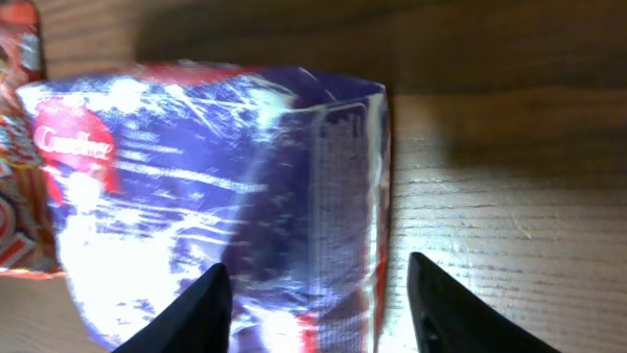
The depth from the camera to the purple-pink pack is 85 mm.
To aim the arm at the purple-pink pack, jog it 22 mm left and 37 mm up.
